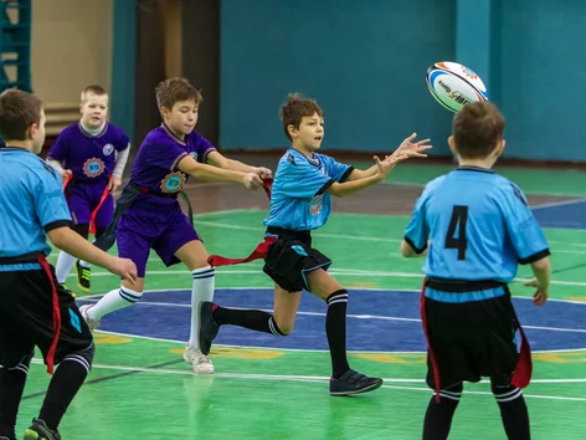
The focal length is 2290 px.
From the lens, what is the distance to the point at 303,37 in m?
47.8

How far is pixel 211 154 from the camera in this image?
15.2m

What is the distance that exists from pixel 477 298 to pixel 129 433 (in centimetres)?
288

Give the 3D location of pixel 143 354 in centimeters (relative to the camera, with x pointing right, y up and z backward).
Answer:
(-101, -91, -1541)

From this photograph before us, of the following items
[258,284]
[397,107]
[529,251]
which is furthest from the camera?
[397,107]

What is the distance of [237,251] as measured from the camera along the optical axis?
2417 cm

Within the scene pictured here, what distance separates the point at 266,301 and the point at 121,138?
186 cm

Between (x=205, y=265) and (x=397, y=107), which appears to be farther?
(x=397, y=107)

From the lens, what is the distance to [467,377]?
9889 mm

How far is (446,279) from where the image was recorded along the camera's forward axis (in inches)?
384

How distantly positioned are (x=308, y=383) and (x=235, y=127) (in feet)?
115

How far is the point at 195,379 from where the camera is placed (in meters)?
14.1

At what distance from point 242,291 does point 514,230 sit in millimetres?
10543

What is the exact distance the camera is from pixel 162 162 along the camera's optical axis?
1470cm

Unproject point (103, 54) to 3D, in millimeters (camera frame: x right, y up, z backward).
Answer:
(-3942, 3451, -47707)

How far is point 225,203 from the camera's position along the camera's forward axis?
32576 mm

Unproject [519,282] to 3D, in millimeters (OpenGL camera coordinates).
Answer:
(2094, -579, -21147)

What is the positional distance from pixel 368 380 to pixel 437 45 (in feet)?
106

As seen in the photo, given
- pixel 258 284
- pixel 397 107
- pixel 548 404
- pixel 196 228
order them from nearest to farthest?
1. pixel 548 404
2. pixel 258 284
3. pixel 196 228
4. pixel 397 107

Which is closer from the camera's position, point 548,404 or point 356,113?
point 548,404

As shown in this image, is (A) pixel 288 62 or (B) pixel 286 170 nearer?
(B) pixel 286 170

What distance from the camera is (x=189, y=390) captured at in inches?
535

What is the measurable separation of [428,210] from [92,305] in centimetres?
766
